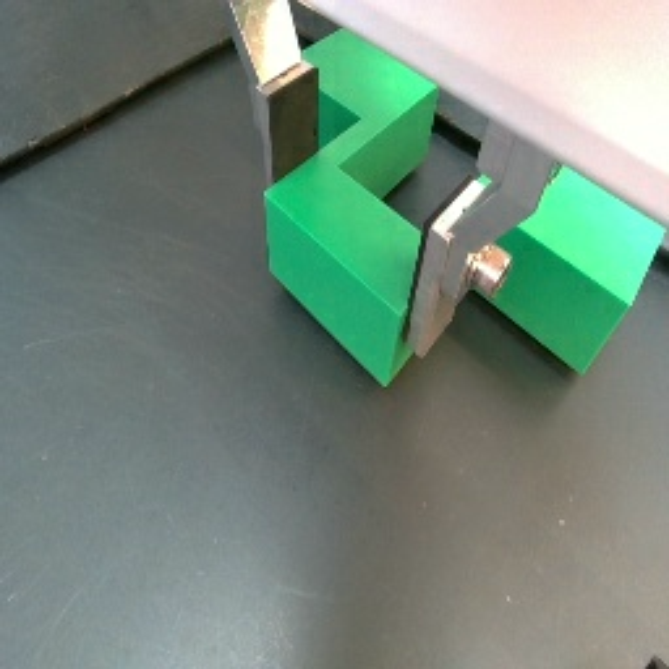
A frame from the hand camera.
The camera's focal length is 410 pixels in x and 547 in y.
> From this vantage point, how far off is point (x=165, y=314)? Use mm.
About 164 millimeters.
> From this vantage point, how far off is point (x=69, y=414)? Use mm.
About 142 millimeters.
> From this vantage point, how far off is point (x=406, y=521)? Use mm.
About 129 millimeters.
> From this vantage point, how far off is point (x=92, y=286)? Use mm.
About 169 millimeters.
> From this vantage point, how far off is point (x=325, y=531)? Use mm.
About 127 millimeters.
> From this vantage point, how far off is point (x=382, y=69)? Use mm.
About 209 millimeters.
